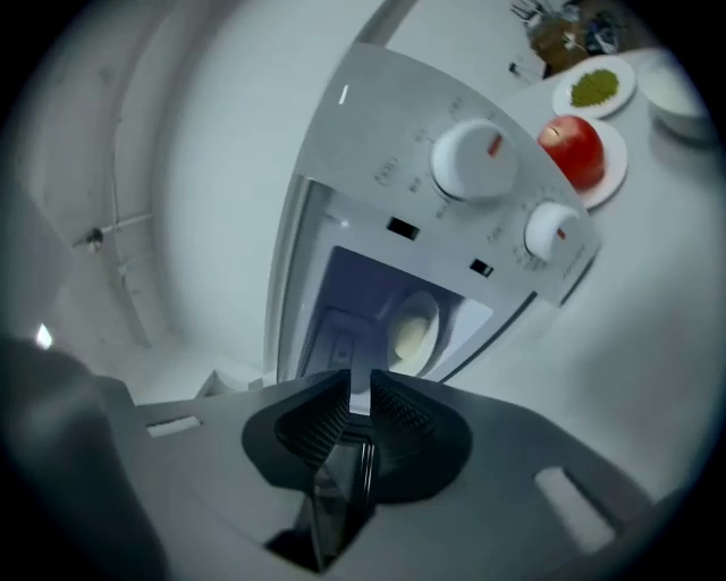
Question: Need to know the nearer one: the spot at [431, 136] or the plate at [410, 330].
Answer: the spot at [431, 136]

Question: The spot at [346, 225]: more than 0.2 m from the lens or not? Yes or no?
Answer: no

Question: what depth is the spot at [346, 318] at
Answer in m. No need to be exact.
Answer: about 0.48 m

